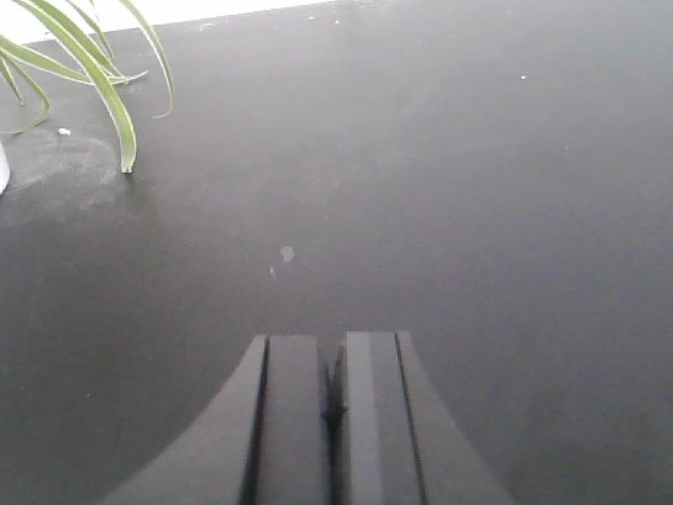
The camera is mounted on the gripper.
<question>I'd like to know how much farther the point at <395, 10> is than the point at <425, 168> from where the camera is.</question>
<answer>10.0 inches.</answer>
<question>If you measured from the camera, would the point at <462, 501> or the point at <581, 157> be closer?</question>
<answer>The point at <462, 501>.</answer>
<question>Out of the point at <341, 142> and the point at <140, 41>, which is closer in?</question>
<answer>The point at <341, 142>.</answer>
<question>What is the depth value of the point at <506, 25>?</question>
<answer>23.5 inches.</answer>
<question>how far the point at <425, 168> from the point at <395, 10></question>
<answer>13.0 inches.</answer>
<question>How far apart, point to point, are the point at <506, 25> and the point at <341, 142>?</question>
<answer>10.2 inches.</answer>
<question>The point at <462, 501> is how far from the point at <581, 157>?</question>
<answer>14.4 inches.</answer>
